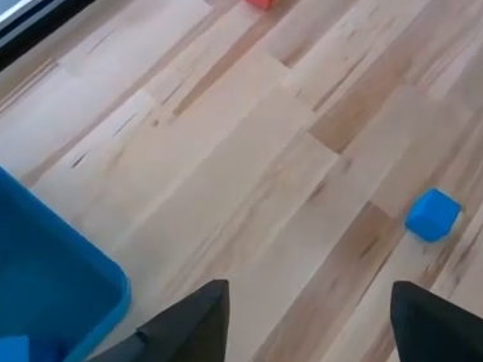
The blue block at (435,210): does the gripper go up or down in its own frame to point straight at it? down
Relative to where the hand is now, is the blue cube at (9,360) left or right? left
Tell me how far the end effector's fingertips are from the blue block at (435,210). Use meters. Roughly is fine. 0.27 meters
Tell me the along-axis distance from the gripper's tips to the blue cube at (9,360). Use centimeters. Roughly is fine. 10 centimeters
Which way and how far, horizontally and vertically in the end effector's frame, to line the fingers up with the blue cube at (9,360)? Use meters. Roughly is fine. left by 0.17 meters, down by 0.10 meters
